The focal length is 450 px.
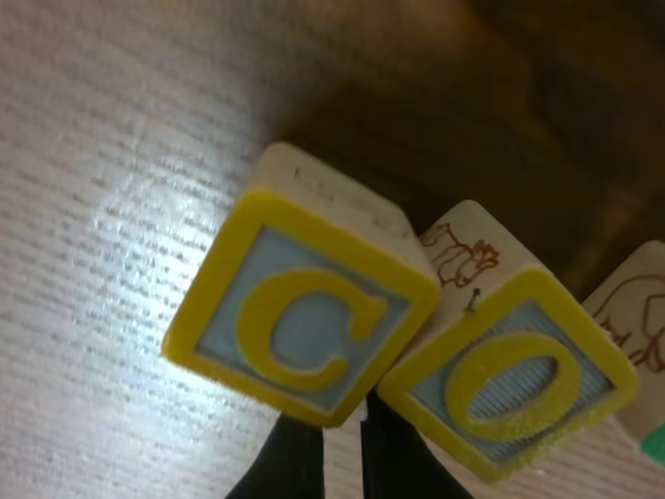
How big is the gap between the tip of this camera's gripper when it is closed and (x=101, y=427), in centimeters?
5.6

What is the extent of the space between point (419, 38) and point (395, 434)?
0.064m

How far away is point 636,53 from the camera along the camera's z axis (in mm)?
76

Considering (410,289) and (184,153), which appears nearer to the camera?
(410,289)

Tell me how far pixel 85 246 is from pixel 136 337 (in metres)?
0.022

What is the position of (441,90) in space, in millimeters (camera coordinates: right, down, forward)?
(19, -28, 78)

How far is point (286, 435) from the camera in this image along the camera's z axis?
0.069 meters

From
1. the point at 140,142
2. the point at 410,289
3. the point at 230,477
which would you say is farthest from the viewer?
the point at 230,477

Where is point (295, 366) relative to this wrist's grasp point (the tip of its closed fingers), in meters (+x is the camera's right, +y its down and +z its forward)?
(-0.004, -0.018, -0.031)

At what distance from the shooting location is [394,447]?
0.212 feet

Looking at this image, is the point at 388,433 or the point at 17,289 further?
the point at 17,289

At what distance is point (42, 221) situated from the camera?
0.283 ft

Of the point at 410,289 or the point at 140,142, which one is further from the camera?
the point at 140,142

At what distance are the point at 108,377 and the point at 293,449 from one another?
0.187 feet

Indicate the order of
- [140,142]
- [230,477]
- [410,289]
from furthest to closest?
1. [230,477]
2. [140,142]
3. [410,289]

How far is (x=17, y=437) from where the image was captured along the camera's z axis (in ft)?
0.351

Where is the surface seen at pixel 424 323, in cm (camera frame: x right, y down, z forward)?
(1.4, 1.1, 6.8)

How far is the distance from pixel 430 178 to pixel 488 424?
4.3cm

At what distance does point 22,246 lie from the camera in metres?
0.088

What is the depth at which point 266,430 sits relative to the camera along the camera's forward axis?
0.352 ft

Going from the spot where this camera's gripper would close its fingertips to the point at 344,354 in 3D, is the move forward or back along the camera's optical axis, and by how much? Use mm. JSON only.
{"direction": "back", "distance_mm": 32}

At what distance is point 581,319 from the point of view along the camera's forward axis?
0.064 meters

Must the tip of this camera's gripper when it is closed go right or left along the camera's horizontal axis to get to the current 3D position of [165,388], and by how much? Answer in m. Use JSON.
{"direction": "left", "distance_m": 0.037}

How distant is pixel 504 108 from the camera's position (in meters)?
0.079

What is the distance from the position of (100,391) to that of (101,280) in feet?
0.095

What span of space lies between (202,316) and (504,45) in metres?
0.065

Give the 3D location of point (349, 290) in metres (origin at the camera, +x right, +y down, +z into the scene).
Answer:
(0.002, 0.005, 0.059)
